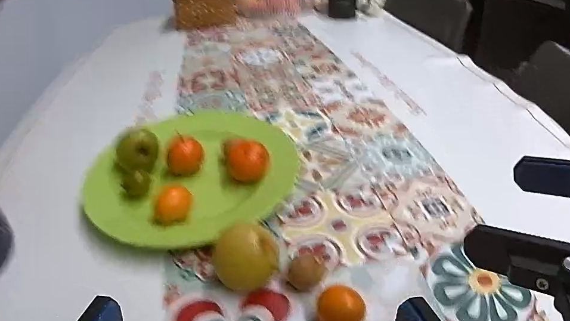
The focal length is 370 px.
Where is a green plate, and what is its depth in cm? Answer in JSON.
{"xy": [225, 201], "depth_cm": 33.9}
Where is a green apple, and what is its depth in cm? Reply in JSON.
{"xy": [139, 148], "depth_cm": 35.7}
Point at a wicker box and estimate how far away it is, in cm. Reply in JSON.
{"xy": [205, 5], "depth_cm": 85.4}
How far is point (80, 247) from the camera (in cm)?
31.1
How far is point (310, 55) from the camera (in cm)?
66.4
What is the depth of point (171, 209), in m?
0.303
